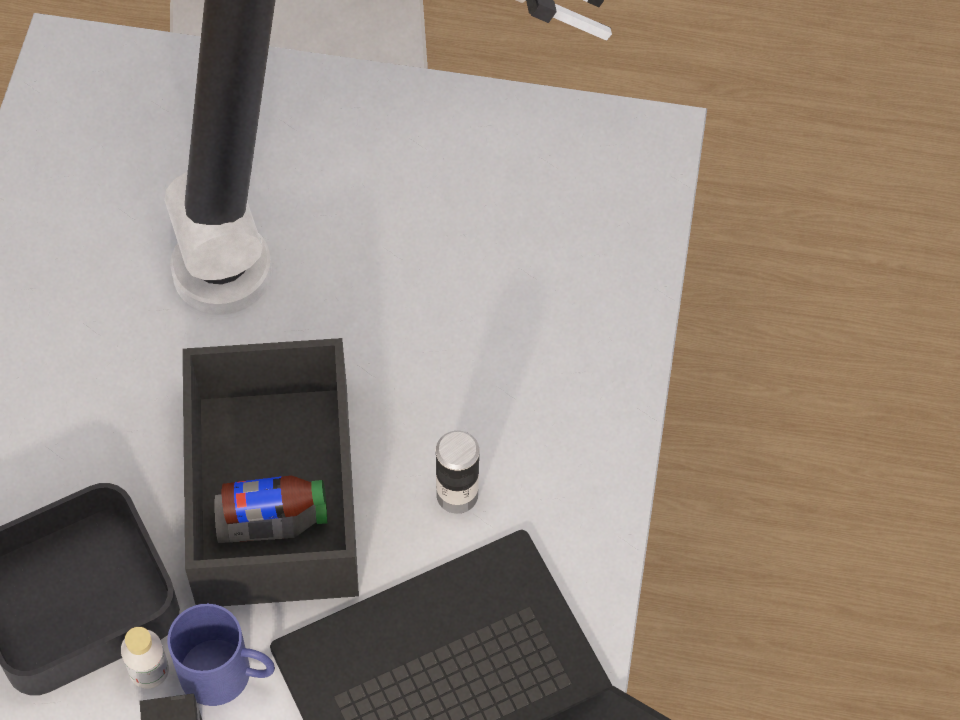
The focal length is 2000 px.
true distance the laptop at <456, 649> to the point at <83, 524> = 0.50 meters
camera range to the mug at <212, 654> = 2.42 meters
the laptop at <456, 649> observed depth = 2.42 meters
depth at the bin at <77, 588> = 2.47 meters
extra depth of the point at <116, 190> over the point at <225, 672> = 0.44 meters
